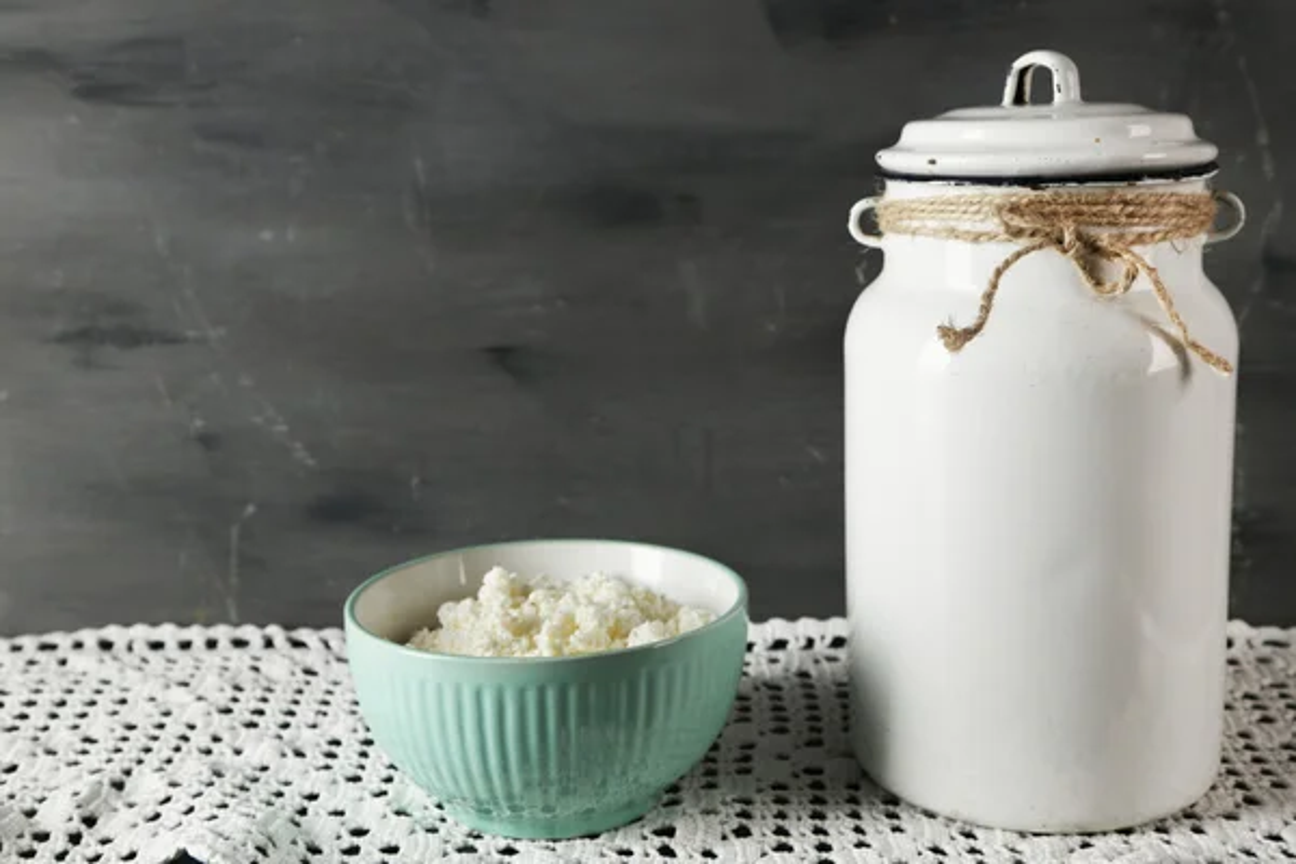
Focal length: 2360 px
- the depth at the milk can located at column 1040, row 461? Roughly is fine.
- From the lens, the milk can located at column 1040, row 461 is about 80cm away.
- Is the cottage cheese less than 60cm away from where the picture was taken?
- No
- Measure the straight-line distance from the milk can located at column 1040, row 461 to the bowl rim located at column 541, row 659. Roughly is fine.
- Between the milk can located at column 1040, row 461 and the bowl rim located at column 541, row 659, the distance is 18cm.
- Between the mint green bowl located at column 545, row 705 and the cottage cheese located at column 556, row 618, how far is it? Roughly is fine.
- distance from the cottage cheese located at column 556, row 618 to the mint green bowl located at column 545, row 705 is roughly 5cm
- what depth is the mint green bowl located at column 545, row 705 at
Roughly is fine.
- Relative to the camera, the mint green bowl located at column 545, row 705 sits at a depth of 80cm.
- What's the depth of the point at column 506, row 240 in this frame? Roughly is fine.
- The range from the camera to the point at column 506, row 240 is 100cm.
